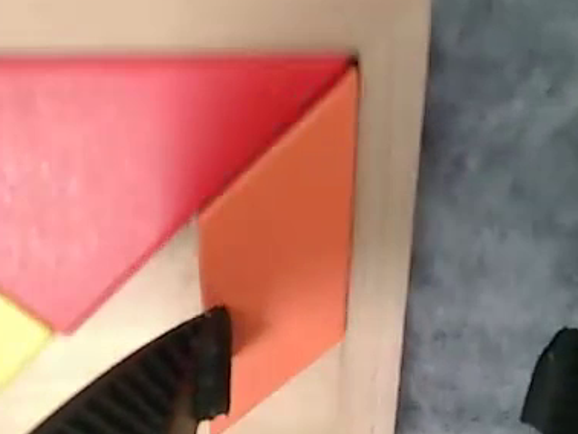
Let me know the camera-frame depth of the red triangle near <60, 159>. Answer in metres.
Approximately 0.112 metres.
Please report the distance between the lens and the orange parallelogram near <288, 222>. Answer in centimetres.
Approximately 11.4 centimetres.
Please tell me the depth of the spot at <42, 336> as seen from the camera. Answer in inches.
Approximately 5.1 inches.
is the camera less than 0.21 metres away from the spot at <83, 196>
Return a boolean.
True
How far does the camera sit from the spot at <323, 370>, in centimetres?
Approximately 13.3 centimetres.
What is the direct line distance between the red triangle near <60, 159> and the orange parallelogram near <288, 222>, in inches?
Approximately 1.5 inches.
